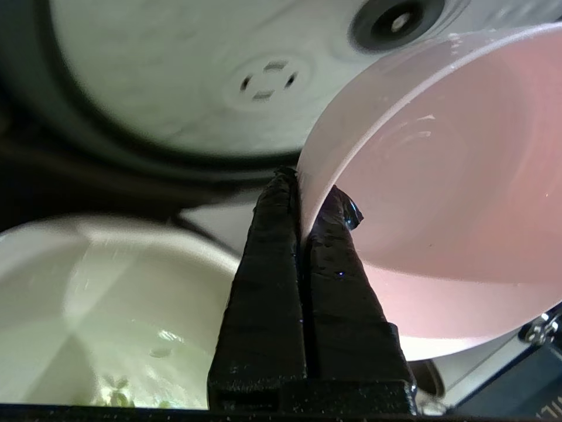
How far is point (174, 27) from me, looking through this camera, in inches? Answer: 5.1 inches
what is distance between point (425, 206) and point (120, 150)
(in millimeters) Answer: 151 millimeters
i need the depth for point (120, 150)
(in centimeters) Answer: 18.6 centimeters
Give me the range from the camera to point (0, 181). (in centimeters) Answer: 16.2 centimeters
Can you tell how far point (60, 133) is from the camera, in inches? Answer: 6.3 inches
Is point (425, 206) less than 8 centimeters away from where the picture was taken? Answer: nope
